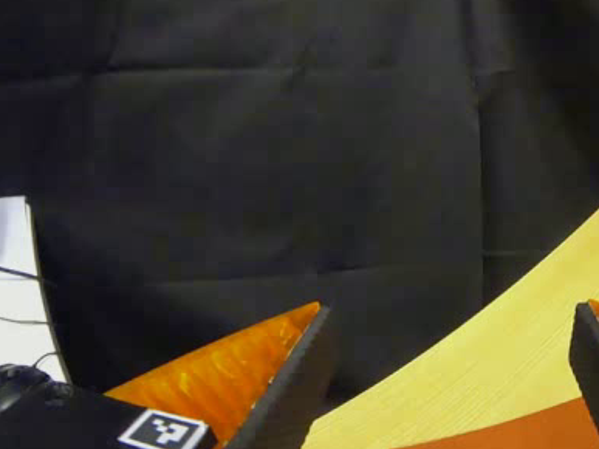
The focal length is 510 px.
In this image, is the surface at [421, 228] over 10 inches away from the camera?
Yes
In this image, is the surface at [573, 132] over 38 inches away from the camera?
No
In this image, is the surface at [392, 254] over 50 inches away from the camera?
No
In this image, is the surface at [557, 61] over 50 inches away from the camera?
No
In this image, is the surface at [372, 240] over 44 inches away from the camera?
No
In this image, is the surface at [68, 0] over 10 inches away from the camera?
Yes
